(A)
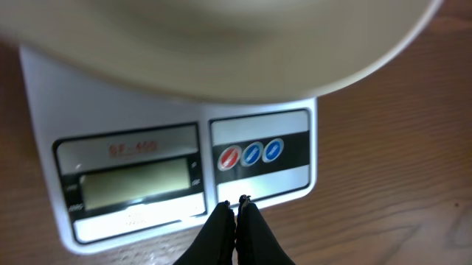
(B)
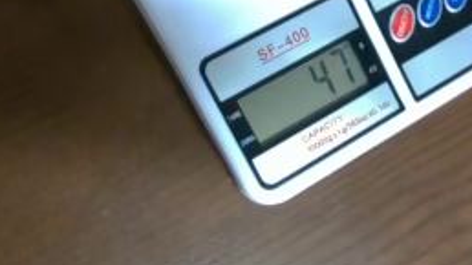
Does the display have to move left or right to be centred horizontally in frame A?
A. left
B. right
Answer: B
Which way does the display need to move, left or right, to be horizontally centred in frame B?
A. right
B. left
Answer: B
